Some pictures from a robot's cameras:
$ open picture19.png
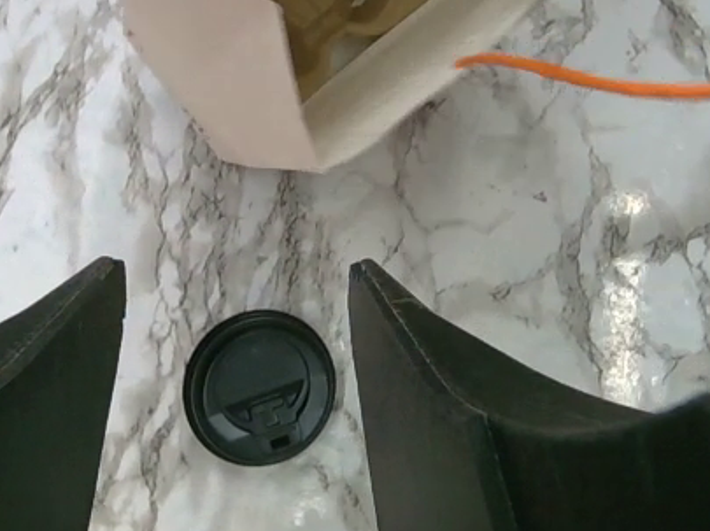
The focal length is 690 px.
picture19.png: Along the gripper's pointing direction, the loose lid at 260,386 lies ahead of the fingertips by 9.5 centimetres.
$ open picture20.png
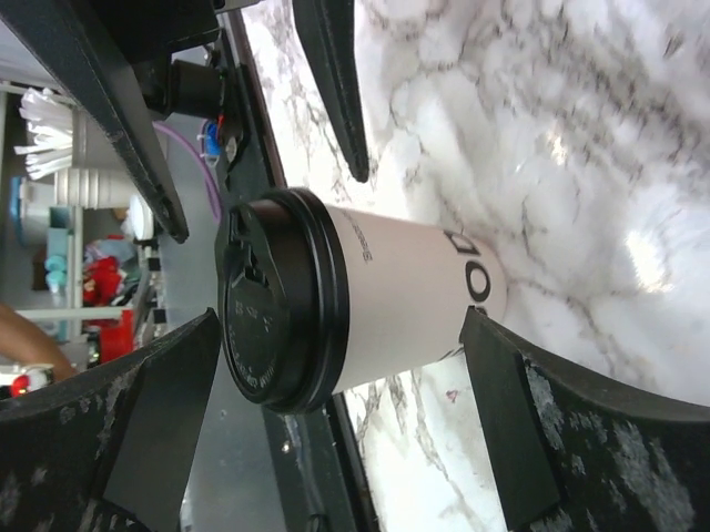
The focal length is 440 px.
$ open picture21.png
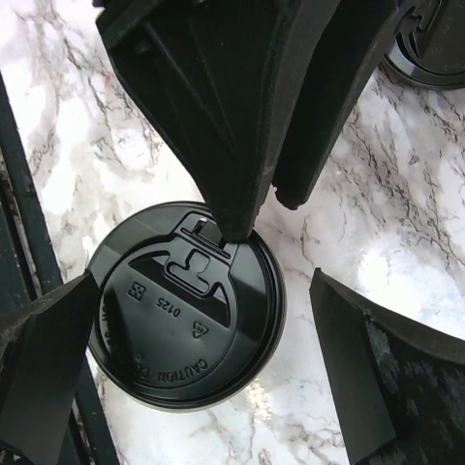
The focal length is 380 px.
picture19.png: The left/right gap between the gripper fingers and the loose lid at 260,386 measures 0.4 centimetres right.
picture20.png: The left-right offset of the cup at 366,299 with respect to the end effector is 0.9 centimetres right.
